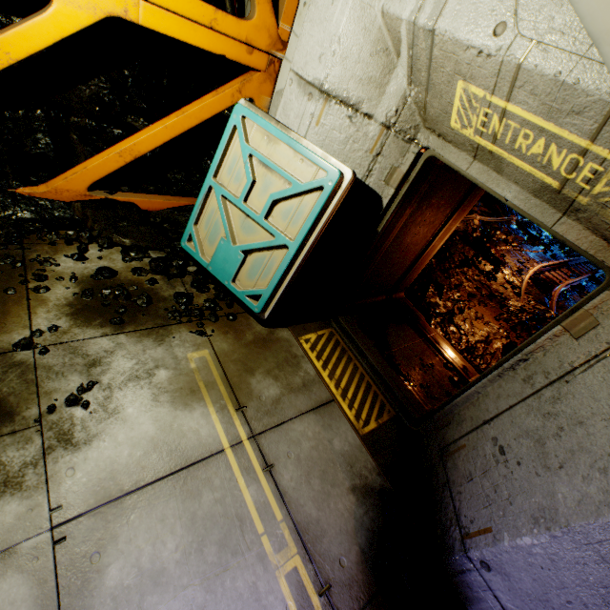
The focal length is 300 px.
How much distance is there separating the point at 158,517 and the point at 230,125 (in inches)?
148

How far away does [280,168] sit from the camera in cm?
323

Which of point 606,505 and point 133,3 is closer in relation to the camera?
point 606,505

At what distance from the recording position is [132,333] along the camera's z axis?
3.18 m

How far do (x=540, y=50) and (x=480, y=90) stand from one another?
0.44m

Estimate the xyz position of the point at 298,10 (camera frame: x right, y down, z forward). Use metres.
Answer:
(-0.08, -3.60, 3.73)

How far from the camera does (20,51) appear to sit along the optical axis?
286cm

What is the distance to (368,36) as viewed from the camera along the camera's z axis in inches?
108

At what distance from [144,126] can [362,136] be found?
11.9 ft

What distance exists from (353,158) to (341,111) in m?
0.46

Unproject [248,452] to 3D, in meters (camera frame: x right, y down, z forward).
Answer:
(-0.52, 1.34, 2.78)

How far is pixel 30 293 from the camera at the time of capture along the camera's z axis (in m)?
3.06

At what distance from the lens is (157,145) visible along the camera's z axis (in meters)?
4.03

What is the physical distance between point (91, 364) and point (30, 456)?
81 centimetres

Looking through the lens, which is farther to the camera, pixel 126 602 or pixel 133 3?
pixel 133 3

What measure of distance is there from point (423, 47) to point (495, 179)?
121 centimetres

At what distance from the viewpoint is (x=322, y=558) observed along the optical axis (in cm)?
243

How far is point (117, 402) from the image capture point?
8.72 feet

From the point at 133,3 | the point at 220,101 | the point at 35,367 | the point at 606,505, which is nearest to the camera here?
the point at 606,505

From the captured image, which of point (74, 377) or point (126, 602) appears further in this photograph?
point (74, 377)

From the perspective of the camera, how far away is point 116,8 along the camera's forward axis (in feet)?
9.76

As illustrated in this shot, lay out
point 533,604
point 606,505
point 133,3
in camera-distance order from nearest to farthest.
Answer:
point 606,505 < point 533,604 < point 133,3

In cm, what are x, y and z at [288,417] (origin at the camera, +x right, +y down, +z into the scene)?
(-17, 117, 317)
